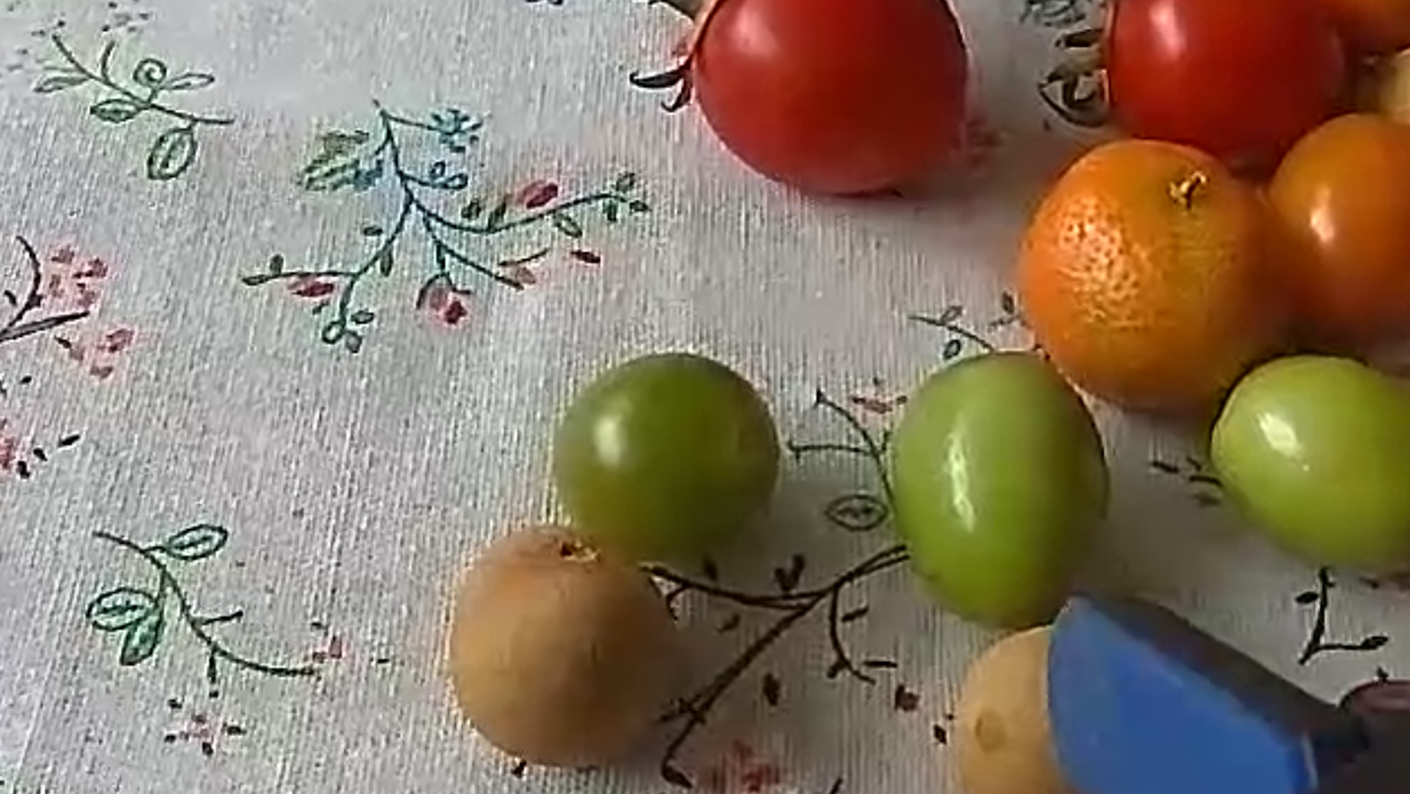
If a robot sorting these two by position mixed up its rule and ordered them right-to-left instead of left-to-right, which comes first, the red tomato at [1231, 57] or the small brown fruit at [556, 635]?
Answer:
the red tomato
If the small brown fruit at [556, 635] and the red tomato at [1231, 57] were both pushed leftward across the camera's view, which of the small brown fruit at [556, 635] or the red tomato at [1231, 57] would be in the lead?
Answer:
the small brown fruit
